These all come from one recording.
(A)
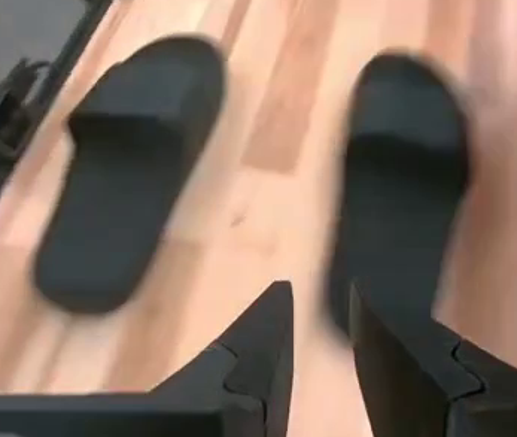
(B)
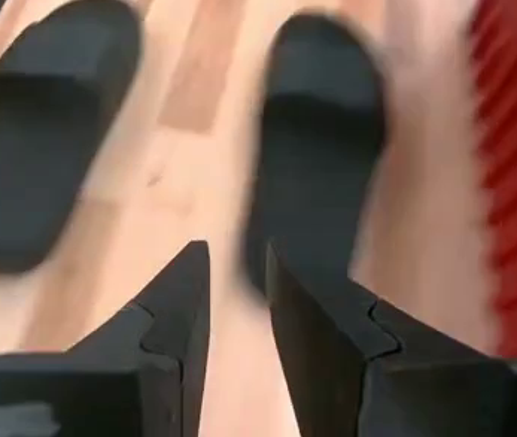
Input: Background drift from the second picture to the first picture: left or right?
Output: right
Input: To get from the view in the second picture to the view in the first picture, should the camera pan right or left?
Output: left
